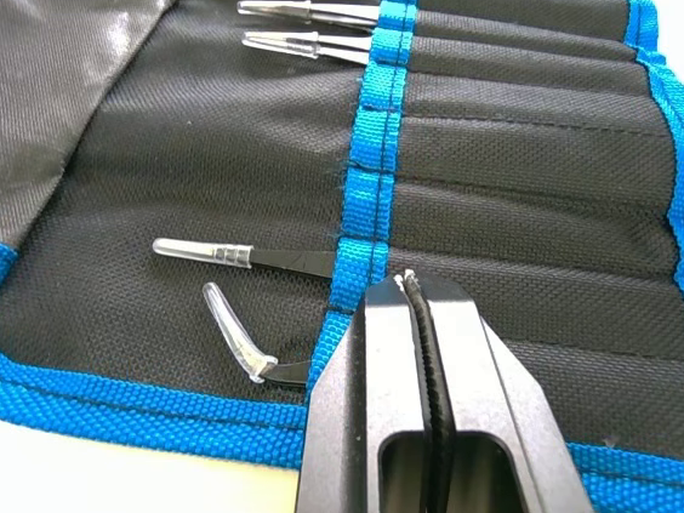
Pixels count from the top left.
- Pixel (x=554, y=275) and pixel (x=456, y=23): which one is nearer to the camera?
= pixel (x=554, y=275)
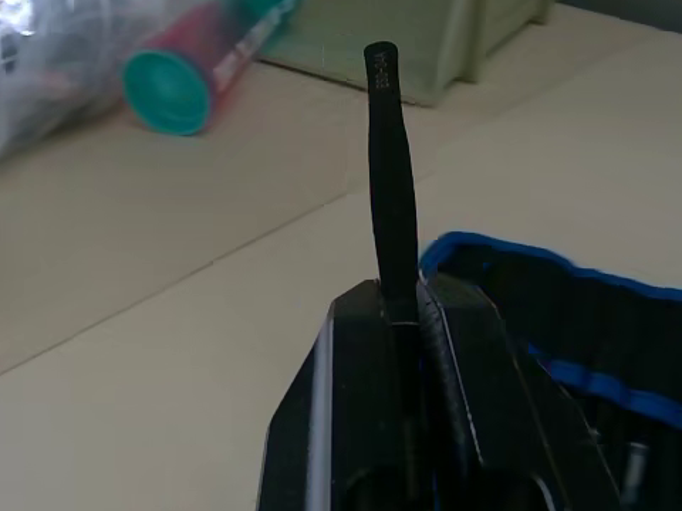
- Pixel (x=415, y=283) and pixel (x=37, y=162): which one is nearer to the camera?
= pixel (x=415, y=283)
